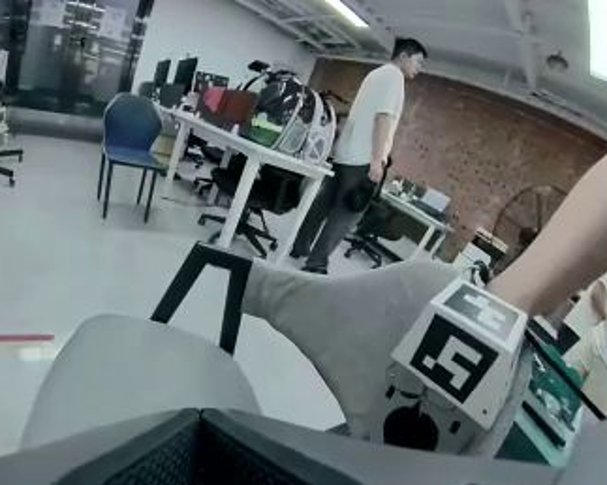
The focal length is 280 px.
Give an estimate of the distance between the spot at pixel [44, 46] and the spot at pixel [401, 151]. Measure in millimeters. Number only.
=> 5358
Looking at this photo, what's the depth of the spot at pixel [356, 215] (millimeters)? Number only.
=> 2298
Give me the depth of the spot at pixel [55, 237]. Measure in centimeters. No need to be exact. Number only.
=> 115
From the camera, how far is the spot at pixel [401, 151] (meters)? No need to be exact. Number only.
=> 4.35
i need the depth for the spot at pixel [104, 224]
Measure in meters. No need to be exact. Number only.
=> 1.52
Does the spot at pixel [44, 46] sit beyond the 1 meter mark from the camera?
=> yes
